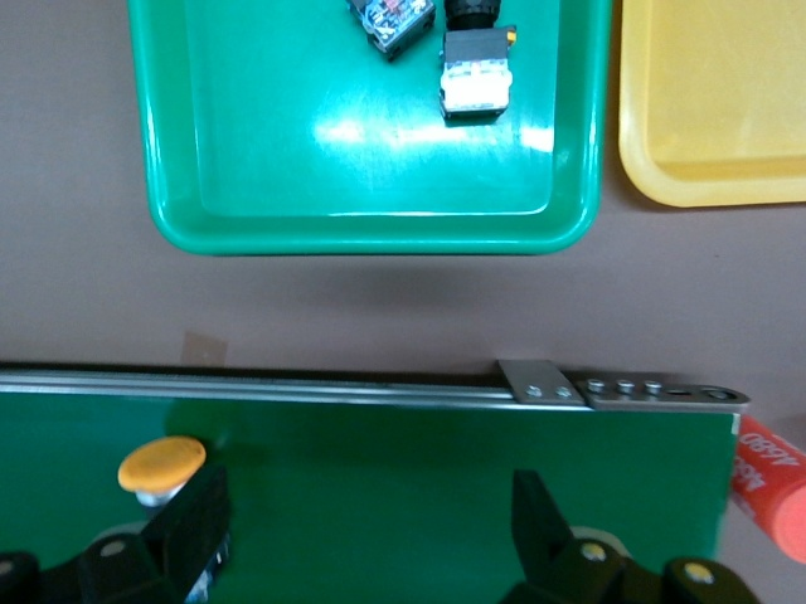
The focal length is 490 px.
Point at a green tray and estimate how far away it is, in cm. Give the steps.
Location: (292, 144)
Edges: (142, 127), (601, 127)
Span in pixels = 601 - 142 = 459 px
Actual span ~ 24.9 cm
Distance = focal length * actual span / span in pixels = 490 * 24.9 / 459 = 26.6 cm
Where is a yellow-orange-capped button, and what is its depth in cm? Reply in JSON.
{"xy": [164, 464], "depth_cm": 23.8}
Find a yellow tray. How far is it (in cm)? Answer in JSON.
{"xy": [712, 112], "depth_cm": 27.2}
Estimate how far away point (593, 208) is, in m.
0.265
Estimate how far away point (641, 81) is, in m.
0.248
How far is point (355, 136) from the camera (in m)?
0.286
